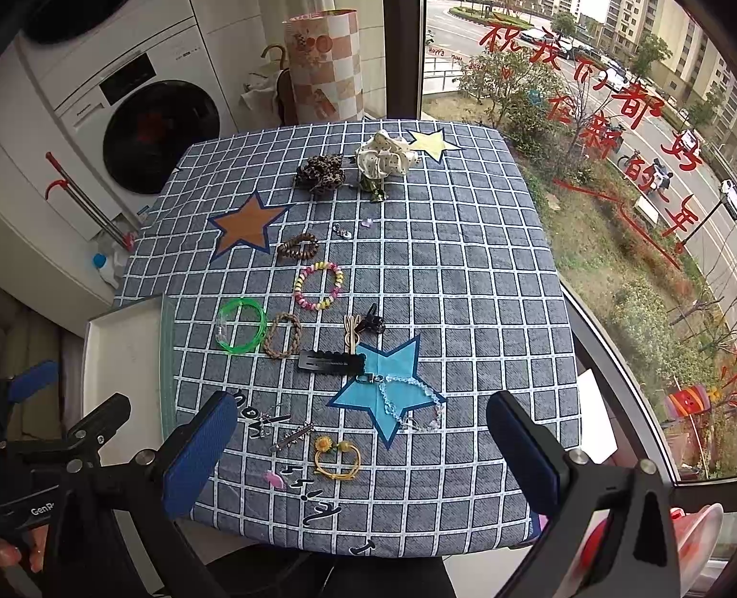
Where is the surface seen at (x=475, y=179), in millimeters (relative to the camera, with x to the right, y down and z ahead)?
(196, -220, 484)

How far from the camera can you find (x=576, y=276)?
0.807 meters

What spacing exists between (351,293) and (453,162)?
33.2 cm

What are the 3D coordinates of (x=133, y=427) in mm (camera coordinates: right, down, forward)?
(-352, 189, 306)

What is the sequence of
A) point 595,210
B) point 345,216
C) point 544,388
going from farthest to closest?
point 595,210, point 345,216, point 544,388

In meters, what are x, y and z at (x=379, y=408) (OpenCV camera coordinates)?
(0.013, 0.127, 0.325)

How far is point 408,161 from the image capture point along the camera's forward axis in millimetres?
421

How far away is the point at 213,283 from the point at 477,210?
436mm

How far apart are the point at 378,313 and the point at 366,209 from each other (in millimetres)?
179

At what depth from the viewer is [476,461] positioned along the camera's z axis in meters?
0.289

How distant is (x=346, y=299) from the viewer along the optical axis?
38.8 centimetres

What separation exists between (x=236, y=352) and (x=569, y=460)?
380mm

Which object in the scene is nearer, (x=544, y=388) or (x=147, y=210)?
(x=544, y=388)

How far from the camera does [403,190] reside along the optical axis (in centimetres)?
47.2

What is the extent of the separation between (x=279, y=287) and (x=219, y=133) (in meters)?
0.992

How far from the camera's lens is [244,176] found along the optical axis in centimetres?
51.7

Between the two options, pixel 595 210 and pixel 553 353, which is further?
pixel 595 210

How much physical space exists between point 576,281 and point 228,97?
144.4cm

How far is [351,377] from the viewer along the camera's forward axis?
34.3cm

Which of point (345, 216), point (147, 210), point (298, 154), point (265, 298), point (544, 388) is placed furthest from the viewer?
point (147, 210)

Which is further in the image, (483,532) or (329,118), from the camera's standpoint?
(329,118)

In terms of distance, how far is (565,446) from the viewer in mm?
283

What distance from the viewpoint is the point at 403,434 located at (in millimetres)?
311
